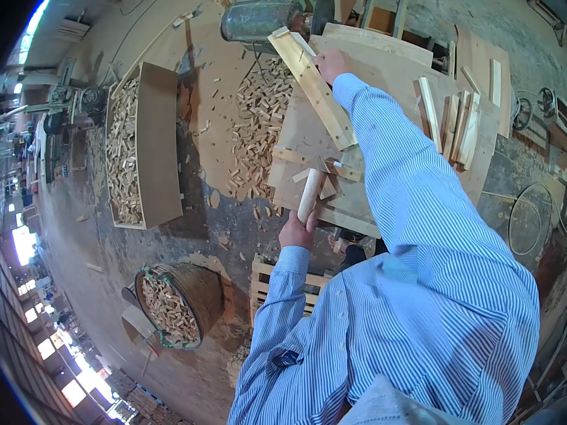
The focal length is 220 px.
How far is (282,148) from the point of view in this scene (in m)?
0.586

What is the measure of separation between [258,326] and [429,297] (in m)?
0.357

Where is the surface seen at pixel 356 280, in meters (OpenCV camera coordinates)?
(0.153, 0.143, 0.428)

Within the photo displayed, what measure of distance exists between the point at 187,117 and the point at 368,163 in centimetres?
178.8

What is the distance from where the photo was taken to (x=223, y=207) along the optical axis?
1704 millimetres

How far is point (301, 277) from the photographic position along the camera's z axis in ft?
1.725

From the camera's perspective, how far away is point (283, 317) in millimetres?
436

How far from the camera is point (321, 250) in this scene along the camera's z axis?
5.053 feet

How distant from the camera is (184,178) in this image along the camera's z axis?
70.01 inches

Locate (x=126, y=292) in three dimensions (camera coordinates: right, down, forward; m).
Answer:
(-1.918, 0.945, 1.999)

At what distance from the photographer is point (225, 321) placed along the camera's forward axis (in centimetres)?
204.8

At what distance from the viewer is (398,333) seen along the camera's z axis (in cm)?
18.3

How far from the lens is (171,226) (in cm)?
197.7

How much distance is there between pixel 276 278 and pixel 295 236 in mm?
120

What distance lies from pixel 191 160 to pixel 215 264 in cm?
92.5

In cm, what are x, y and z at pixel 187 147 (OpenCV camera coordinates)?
(-83.3, -55.8, 169.9)

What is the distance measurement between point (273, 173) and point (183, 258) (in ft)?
5.654
